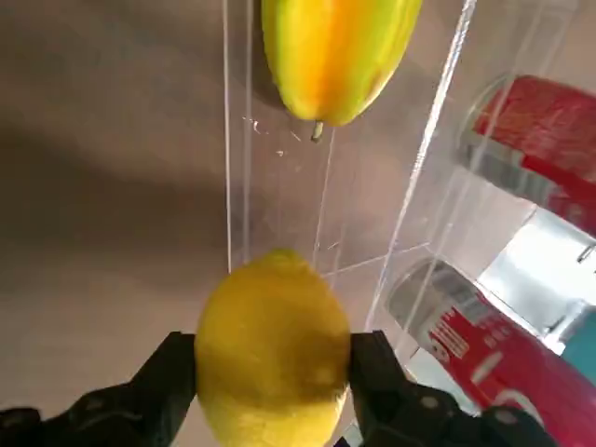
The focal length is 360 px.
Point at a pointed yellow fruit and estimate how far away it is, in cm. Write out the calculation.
Position in the image: (333, 51)
Edge pixels: (268, 62), (398, 62)
Span in the image = 398 - 268 = 130 px
Real span ≈ 5.8 cm
Depth = focal length * real span / span in the image = 360 * 5.8 / 130 = 16.1 cm
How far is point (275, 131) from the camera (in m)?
0.22
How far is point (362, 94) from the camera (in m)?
0.16
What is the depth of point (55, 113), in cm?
15.9
